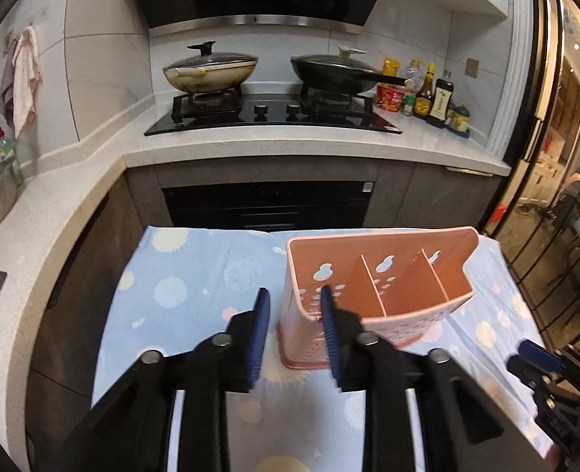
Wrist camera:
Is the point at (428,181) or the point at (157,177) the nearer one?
The point at (157,177).
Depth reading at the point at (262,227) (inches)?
28.1 inches.
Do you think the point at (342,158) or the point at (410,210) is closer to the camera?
The point at (342,158).
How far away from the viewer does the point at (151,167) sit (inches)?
20.2 inches.
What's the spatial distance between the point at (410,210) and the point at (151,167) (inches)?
31.3 inches.
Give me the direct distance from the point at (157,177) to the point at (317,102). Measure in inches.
22.0 inches.
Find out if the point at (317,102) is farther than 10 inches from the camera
Yes.
